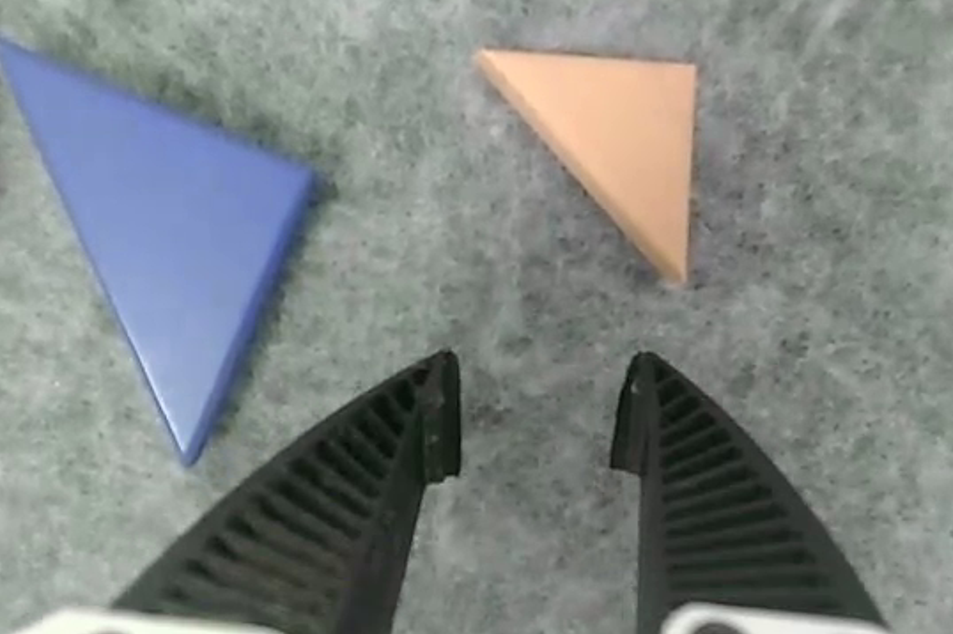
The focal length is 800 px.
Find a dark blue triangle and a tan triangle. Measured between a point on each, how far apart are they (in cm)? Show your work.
Dark blue triangle: pixel (169, 224), depth ≈ 11.4 cm
Tan triangle: pixel (613, 146), depth ≈ 12.2 cm
Offset across the image ≈ 6.6 cm
Depth offset = 12.2 − 11.4 = 0.8 cm
Straight-line distance = √(offset across the image² + depth offset²) = √(6.6² + 0.8²) = 6.6 cm
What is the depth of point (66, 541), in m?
0.12
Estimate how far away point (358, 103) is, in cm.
12.7
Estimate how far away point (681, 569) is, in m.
0.09
